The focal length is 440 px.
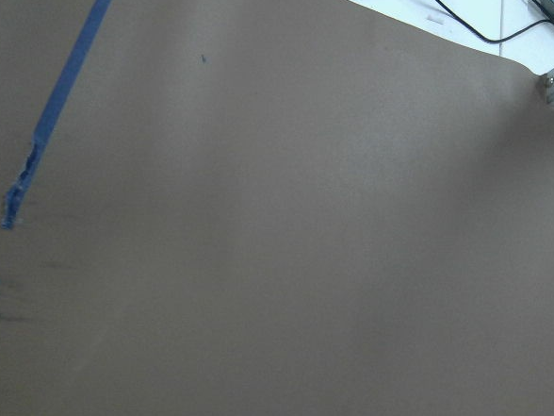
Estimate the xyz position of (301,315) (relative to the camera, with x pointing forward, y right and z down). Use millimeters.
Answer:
(315, 17, 77)

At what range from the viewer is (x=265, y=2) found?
0.383m

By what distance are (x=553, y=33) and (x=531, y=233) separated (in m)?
0.400

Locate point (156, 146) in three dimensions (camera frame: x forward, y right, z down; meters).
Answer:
(0.322, -0.089, -0.045)

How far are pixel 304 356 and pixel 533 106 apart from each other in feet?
1.091

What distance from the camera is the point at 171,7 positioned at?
358 mm

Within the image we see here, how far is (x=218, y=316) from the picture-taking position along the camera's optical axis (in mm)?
300

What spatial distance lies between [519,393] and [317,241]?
197 mm

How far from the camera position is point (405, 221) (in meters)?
0.358

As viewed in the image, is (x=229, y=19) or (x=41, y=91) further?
(x=229, y=19)

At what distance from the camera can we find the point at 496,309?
355 millimetres

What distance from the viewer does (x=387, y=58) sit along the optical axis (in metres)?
0.402

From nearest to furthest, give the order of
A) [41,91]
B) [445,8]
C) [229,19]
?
[41,91] → [229,19] → [445,8]

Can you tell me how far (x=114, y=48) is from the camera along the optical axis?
1.101 feet

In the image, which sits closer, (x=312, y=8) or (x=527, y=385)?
(x=527, y=385)

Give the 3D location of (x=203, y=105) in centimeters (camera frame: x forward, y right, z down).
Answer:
(34.1, -5.8, -8.0)

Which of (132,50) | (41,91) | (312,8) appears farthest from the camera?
(312,8)

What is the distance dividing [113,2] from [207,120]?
122mm

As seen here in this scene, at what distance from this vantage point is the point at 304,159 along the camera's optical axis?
1.152 feet

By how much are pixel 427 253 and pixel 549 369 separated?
135mm

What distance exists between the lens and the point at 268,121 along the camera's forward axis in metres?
0.352

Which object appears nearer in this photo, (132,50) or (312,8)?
(132,50)

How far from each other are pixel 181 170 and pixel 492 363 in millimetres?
280
